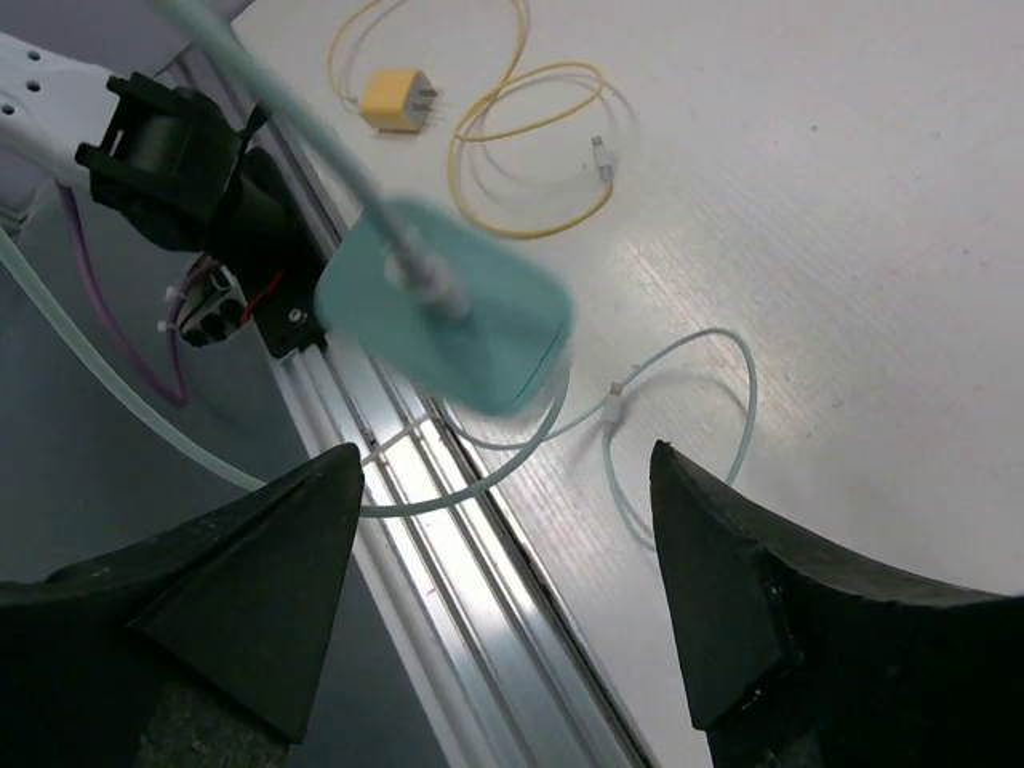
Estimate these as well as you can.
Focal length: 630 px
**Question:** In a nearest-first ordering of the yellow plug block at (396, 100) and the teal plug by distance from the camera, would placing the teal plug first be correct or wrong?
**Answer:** correct

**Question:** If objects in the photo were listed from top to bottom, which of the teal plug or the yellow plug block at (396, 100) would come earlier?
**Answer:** the yellow plug block

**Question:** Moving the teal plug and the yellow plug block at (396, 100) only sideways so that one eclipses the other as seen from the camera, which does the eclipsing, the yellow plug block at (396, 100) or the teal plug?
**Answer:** the teal plug

